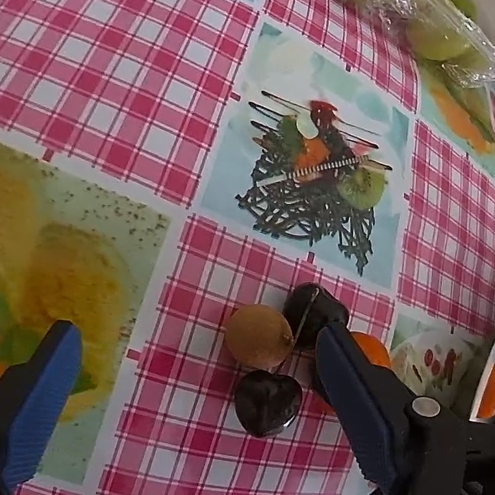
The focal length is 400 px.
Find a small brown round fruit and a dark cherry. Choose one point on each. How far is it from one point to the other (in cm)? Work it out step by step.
Small brown round fruit: at (260, 337), depth ≈ 14.1 cm
Dark cherry: at (267, 402), depth ≈ 13.9 cm
Offset across the image ≈ 2.6 cm
Depth offset = 14.1 - 13.9 = 0.2 cm
Straight-line distance = sqrt(offset across the image^2 + depth offset^2) = sqrt(2.6^2 + 0.2^2) = 2.6 cm
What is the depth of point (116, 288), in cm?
14.9
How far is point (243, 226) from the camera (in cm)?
17.3
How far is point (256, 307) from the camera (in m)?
0.15
